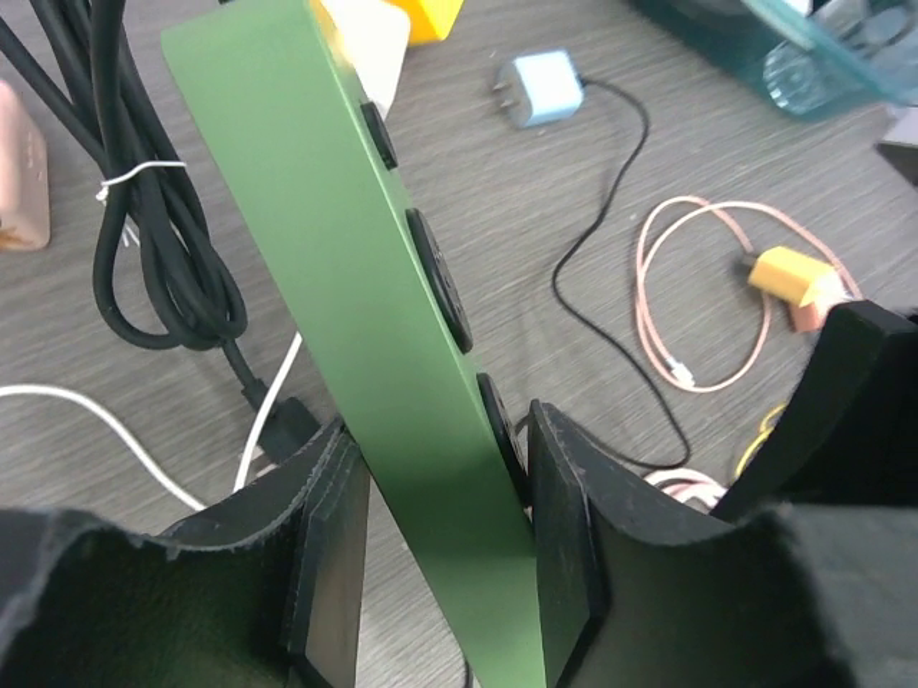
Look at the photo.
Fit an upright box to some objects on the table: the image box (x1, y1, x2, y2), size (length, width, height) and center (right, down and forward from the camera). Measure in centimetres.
- white power adapter: [495, 50, 584, 128]; [4.8, 4.5, 2.9]; [5.4, -17.0, 38.5] cm

